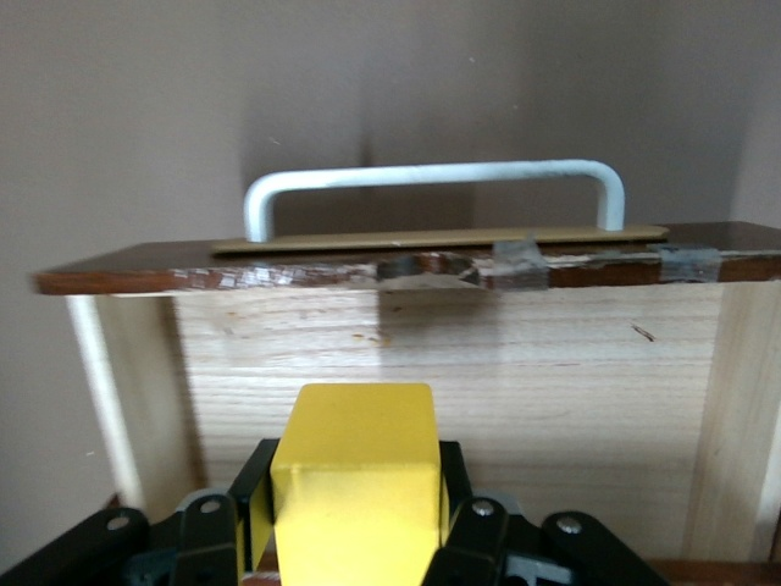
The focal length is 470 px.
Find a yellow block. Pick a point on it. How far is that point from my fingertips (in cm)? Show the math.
Where the fingertips would meet: at (362, 466), depth ≈ 16.4 cm
Yellow block: at (356, 475), depth ≈ 13.0 cm
Ahead = object depth - fingertip depth = 13.0 - 16.4 = -3.4 cm
Right of the fingertips ≈ 0.1 cm
Down from the fingertips ≈ -1.0 cm
Total distance = √(ahead² + right² + down²) = √((-3.4)² + 0.1² + (-1.0)²) = 3.5 cm
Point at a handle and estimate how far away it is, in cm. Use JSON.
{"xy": [261, 194], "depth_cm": 21.3}
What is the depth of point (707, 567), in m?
0.248
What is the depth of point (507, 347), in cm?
25.9
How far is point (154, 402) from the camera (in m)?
0.259
